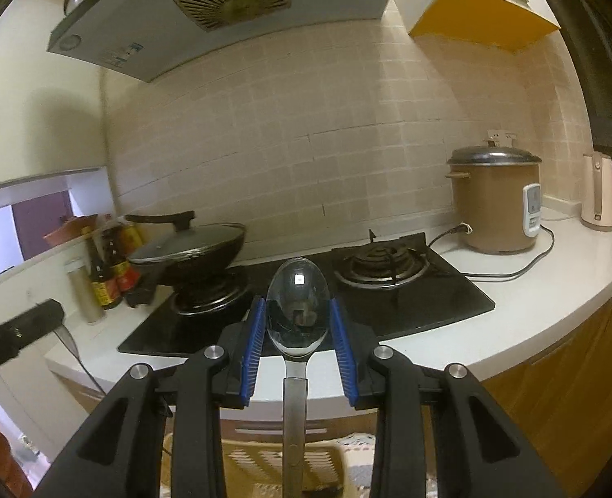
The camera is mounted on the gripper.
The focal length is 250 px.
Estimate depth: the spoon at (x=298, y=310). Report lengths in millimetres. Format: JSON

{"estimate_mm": 115}

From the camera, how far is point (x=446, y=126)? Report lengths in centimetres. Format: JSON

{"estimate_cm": 68.5}

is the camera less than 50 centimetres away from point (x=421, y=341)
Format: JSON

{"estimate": true}

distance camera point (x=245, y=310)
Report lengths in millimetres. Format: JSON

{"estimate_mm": 496}

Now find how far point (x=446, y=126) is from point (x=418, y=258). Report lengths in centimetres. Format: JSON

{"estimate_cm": 51.9}

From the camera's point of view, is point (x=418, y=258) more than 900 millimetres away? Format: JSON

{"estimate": false}

